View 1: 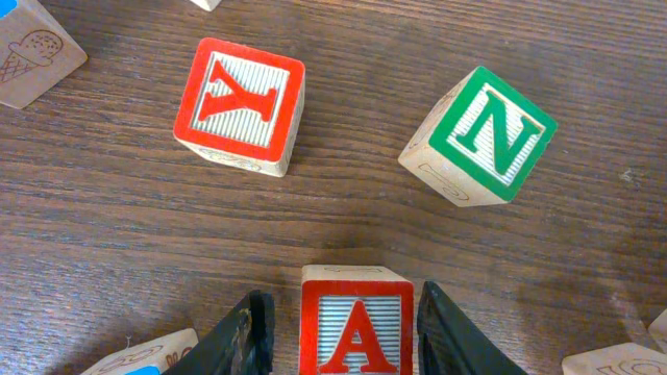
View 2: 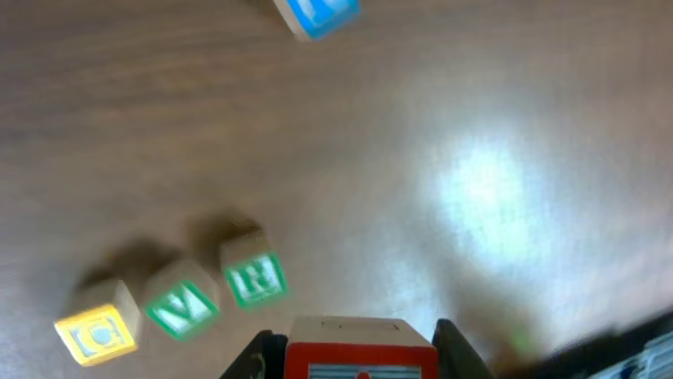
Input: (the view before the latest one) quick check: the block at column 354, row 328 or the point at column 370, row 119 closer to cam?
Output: That would be the block at column 354, row 328.
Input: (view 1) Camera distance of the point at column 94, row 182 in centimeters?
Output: Maybe 11.9cm.
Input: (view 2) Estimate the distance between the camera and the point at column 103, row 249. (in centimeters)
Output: Looks like 23.6cm.
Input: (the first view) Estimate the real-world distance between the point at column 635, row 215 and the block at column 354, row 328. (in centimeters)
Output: approx 13.3cm
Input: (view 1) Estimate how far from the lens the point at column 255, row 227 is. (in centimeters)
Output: It's about 12.2cm away.
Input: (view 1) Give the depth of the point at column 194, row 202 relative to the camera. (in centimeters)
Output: About 12.1cm from the camera.
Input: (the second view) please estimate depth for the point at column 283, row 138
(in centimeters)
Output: Roughly 24.8cm from the viewpoint.
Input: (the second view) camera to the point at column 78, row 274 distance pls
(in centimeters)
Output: Approximately 23.6cm.
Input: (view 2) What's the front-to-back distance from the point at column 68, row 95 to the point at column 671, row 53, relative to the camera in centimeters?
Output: by 11.2cm
